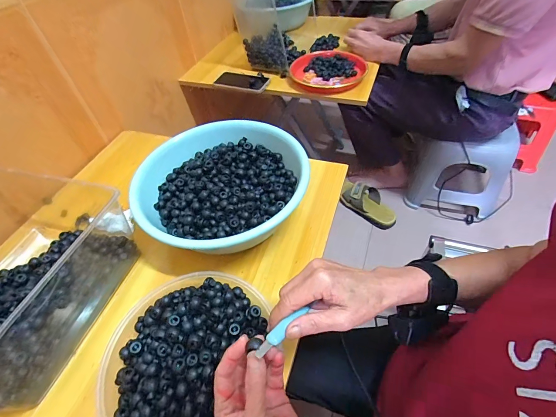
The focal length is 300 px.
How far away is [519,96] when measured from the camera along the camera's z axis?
794 mm

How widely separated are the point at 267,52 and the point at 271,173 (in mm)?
518

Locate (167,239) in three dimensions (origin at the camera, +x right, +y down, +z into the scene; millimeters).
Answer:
(-158, 45, 433)

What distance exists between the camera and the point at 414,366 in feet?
1.051

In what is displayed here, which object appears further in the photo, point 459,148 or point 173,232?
point 459,148

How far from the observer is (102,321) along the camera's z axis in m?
0.467

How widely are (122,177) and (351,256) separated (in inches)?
30.60

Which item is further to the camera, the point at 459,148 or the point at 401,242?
the point at 401,242

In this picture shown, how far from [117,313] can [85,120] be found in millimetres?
468

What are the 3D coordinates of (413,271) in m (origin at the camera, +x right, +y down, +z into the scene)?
(0.147, 0.069, 0.329)

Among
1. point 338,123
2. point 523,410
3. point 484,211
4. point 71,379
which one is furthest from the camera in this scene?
point 338,123

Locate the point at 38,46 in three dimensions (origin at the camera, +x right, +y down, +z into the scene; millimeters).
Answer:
(-457, -309, 567)

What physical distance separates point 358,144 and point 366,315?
1.052 m

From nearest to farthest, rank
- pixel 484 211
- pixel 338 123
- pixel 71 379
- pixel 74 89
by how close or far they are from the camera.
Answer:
pixel 71 379 → pixel 74 89 → pixel 484 211 → pixel 338 123

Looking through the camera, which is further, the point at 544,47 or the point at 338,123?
the point at 338,123

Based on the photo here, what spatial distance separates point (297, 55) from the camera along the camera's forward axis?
92.0 centimetres

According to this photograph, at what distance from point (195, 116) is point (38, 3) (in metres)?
0.500

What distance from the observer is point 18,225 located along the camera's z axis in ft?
1.968

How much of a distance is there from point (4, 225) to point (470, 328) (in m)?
0.772

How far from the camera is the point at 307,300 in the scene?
0.289m

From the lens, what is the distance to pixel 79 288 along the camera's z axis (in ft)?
1.441

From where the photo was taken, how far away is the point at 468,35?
68.9 centimetres

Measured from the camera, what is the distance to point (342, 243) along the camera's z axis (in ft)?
3.601
